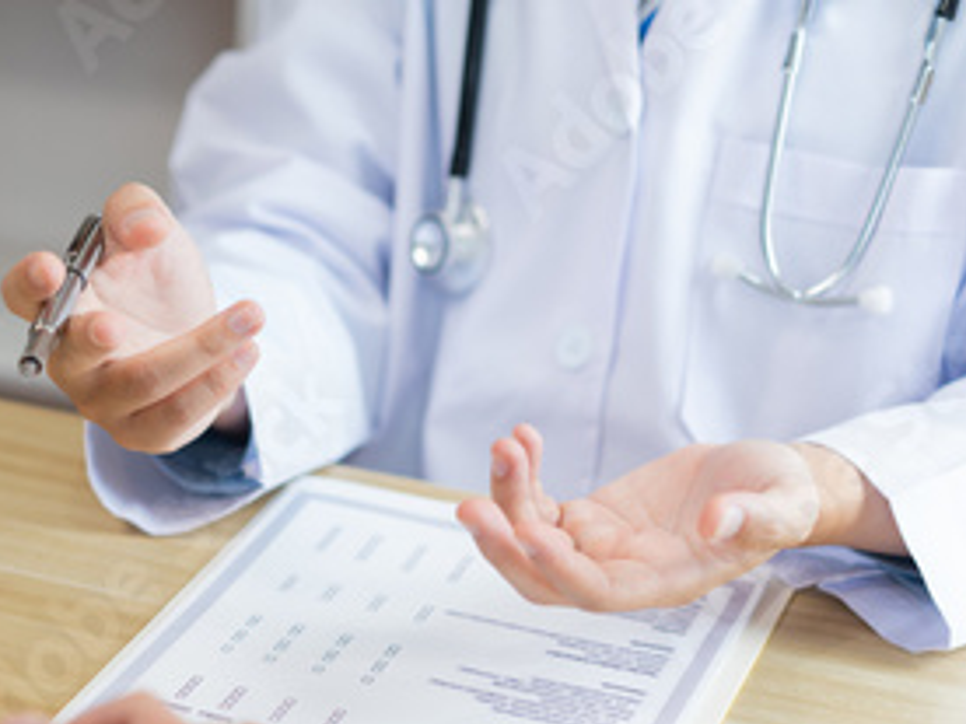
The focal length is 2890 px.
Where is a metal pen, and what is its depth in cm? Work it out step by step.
Location: (64, 295)
Edges: (26, 375), (99, 215)
Size in pixels = √((99 − 26)² + (375 − 215)²) = 176 px
Physical size ≈ 7.5 cm
Depth = focal length × physical size / size in pixels = 2890 × 7.5 / 176 = 123.2 cm
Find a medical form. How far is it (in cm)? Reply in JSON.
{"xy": [453, 704], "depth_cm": 110.5}
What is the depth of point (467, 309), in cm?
146.9
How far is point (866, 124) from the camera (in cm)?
136.2
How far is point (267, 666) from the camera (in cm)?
112.8
